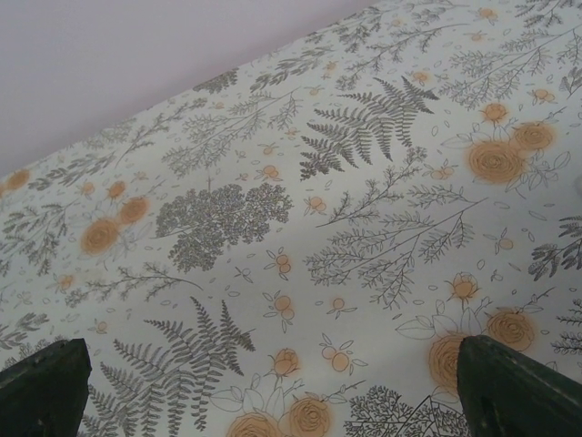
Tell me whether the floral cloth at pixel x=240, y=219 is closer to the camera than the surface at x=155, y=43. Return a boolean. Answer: true
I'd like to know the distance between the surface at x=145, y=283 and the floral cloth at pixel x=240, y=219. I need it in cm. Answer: They're about 10.1 cm apart.
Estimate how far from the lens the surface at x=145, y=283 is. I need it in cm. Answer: Around 33.6 cm.
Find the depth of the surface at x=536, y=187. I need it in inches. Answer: I'd estimate 12.6 in.
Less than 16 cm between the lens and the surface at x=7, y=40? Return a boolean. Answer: false
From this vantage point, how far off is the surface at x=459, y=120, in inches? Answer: Estimated at 14.5 in.
